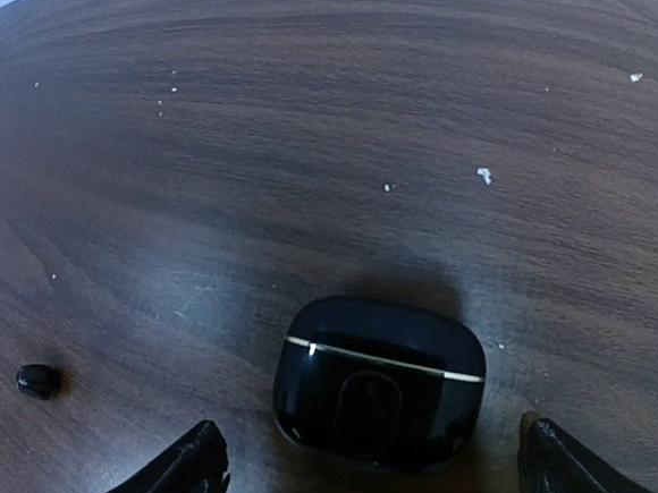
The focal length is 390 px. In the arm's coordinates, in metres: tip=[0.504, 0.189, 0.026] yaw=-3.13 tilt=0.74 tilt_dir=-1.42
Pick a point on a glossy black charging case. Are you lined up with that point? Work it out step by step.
Glossy black charging case: pixel (379, 381)
Spot straight below the gripper: (374, 449)
Offset right in the image ≈ 0.003 m
Offset up in the image ≈ 0.020 m
Image right, in the arm's axes = (cos(yaw), sin(yaw)) = (cos(-3.13), sin(-3.13)) = (-1.000, -0.012)
Image up, in the arm's axes = (-sin(yaw), cos(yaw)) = (0.012, -1.000)
Move = offset right × image right + offset up × image up = 0.003 × (-1.000, -0.012) + 0.020 × (0.012, -1.000) = (-0.003, -0.020) m
New position = tip + move = (0.504, 0.189) + (-0.003, -0.020) = (0.501, 0.169) m
Distance to move = √((-0.003)² + (-0.020)²) = 0.02022 m
Lined up (within 0.02 m)? 0.02022 ≥ 0.02, so no
